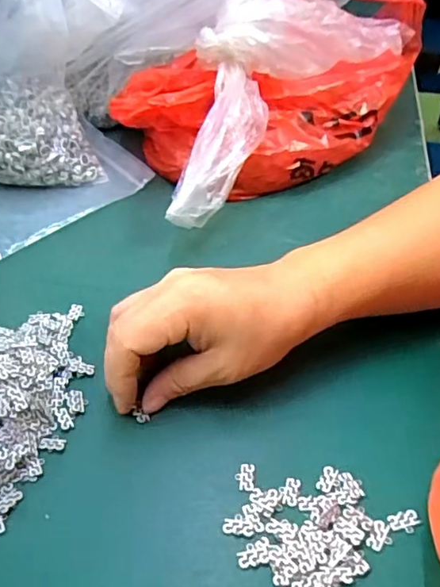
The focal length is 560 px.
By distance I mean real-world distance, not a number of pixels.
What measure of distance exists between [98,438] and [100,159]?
263mm

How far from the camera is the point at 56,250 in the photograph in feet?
1.337

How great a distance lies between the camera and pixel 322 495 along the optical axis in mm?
291

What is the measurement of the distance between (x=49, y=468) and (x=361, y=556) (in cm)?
16.9

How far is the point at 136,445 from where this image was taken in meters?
0.308

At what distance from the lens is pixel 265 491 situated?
0.292 m

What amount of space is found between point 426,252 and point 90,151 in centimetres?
29.2

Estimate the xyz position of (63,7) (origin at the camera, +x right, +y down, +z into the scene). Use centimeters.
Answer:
(-12.3, -22.2, 43.5)

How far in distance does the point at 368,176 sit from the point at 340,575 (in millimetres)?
306

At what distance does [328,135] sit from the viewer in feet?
1.451

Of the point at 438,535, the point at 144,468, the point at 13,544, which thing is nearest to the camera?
the point at 438,535

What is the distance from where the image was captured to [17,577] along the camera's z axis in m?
0.260

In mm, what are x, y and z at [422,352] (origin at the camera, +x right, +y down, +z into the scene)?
(122, 37, 349)

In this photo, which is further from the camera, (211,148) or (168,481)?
(211,148)

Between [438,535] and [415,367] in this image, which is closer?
[438,535]

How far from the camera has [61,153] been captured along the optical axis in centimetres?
44.9

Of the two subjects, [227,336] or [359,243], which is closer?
[227,336]

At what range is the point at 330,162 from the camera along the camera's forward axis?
44.8 cm

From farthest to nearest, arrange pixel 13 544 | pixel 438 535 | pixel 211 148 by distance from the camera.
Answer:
pixel 211 148
pixel 13 544
pixel 438 535

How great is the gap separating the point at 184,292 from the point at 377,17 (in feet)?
0.994

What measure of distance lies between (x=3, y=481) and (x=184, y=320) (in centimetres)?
13.2

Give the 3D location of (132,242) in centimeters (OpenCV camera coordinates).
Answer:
(-6.6, -3.8, 41.5)

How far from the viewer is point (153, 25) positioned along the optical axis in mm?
447
